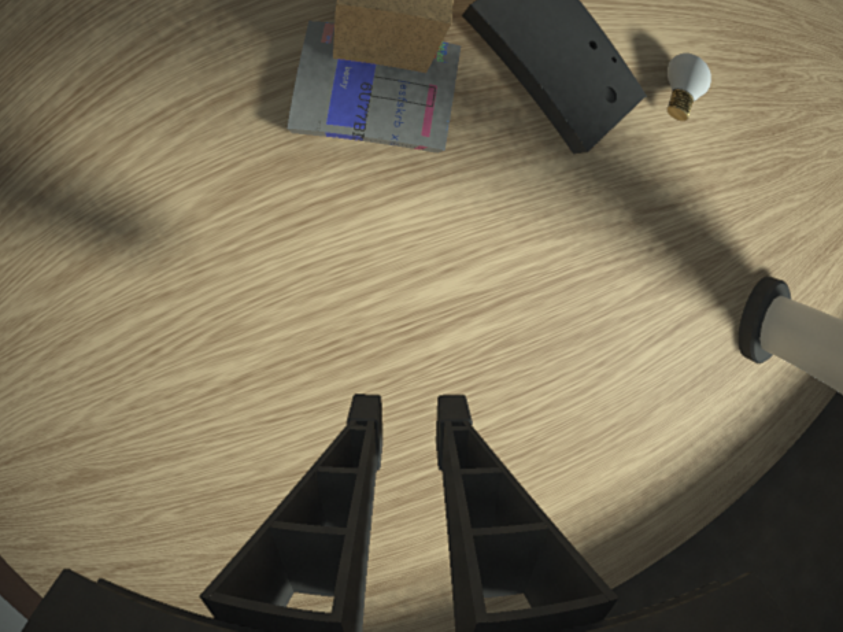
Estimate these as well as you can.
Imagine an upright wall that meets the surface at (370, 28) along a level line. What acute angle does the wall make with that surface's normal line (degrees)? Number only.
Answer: 77
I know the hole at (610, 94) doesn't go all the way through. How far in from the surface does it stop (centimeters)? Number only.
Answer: 0.3
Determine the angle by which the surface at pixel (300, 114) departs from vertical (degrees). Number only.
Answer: 90
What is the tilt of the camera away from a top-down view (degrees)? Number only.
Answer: 21
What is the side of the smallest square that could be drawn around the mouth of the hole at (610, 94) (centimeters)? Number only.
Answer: 1.1
